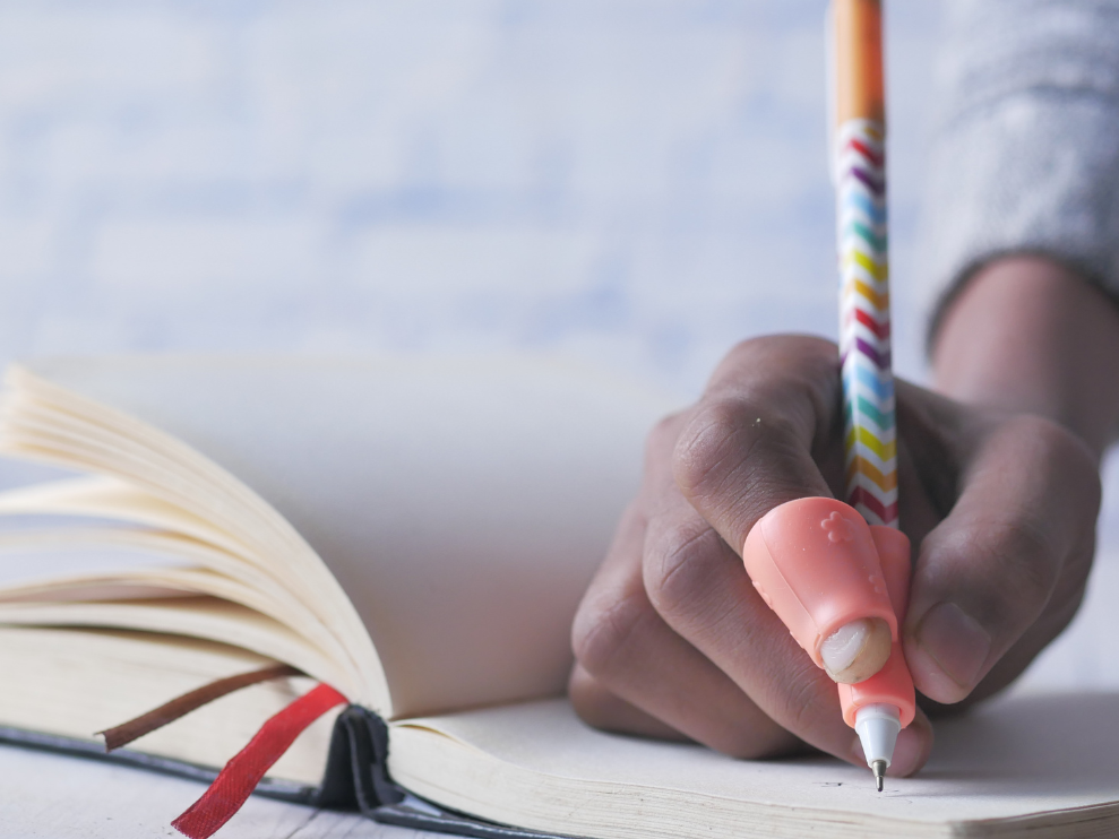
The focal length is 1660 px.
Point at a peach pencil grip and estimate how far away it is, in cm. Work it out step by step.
Pixel: (834, 587)
Edges: (786, 506), (912, 716)
Span in the image = sqrt((912 - 786)^2 + (716 - 506)^2) = 245 px
Physical span: about 3.8 cm
Distance = focal length * physical span / span in the image = 1660 * 3.8 / 245 = 25.7 cm
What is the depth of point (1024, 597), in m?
0.277
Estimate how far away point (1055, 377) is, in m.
0.368
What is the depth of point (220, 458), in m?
0.319
